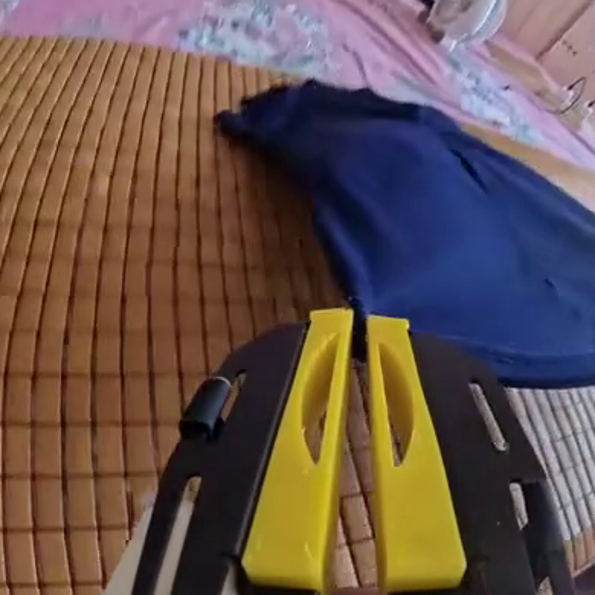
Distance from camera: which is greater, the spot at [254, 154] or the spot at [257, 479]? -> spot at [254, 154]
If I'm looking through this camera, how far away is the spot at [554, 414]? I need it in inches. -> 18.0
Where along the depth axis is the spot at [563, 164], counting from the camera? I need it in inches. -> 36.6
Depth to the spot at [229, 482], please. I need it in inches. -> 2.9
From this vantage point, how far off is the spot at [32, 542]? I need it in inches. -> 9.7
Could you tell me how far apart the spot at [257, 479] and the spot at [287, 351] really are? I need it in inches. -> 1.4
